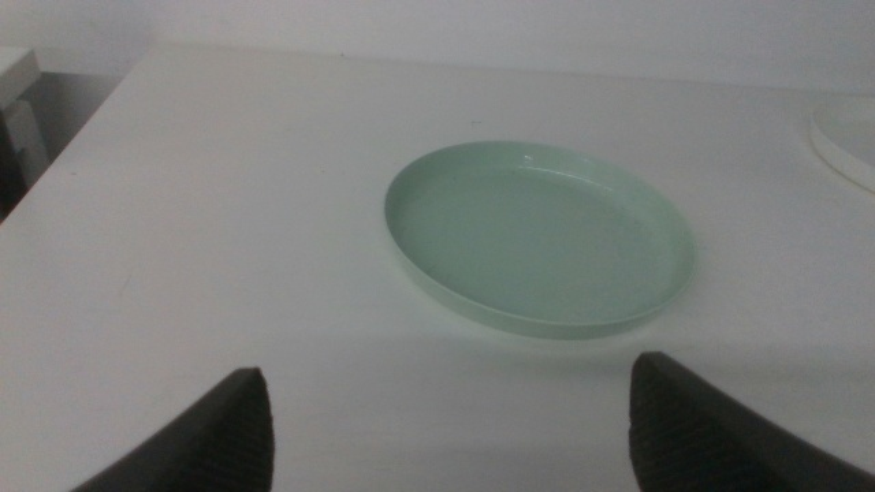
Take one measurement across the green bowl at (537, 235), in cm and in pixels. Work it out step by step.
Physical size ≈ 18.0 cm
Edges: (386, 215), (693, 266)
Size in pixels = sqrt((693 - 386)^2 + (266 - 215)^2) = 311 px
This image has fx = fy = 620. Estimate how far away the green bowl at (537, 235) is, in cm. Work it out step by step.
Distance from the camera = focal length * physical size / size in pixels = 620 * 18.0 / 311 = 35.9 cm
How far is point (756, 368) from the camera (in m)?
0.310
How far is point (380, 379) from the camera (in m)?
0.285
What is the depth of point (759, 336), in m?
0.329
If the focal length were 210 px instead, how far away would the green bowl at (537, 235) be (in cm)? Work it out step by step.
Distance from the camera = focal length * physical size / size in pixels = 210 * 18.0 / 311 = 12.2 cm
